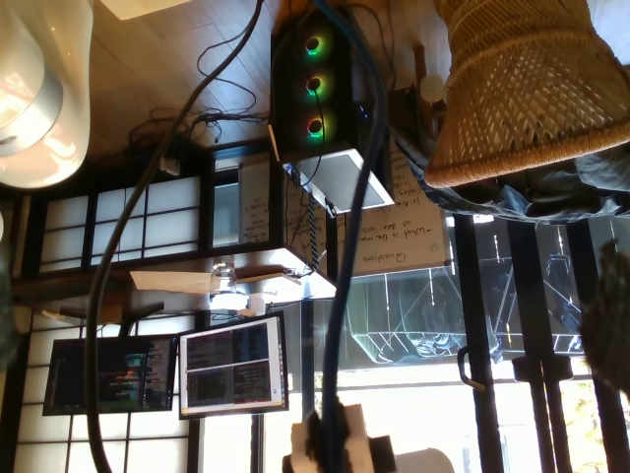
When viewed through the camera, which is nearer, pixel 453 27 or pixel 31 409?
pixel 453 27

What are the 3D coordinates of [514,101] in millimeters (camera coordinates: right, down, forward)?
(451, -309, 1352)

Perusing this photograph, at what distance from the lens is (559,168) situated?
1754mm

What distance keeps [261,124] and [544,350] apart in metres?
1.44

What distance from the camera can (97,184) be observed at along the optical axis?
2776 millimetres

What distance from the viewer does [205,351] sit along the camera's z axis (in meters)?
2.20

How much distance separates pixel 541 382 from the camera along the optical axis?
230.3 cm

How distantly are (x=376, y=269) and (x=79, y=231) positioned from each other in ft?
4.49

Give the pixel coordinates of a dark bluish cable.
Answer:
[338, 317]

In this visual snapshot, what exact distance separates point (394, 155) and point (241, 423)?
1.32 m

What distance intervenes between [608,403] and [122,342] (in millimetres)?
1776

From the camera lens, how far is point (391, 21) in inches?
73.87

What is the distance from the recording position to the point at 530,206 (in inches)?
72.36

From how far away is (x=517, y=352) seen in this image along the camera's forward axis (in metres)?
2.66

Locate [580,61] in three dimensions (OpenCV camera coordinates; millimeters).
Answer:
(604, -403, 1367)

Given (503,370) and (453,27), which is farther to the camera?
(503,370)

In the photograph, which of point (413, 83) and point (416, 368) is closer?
point (413, 83)

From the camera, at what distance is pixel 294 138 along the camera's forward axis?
1722mm
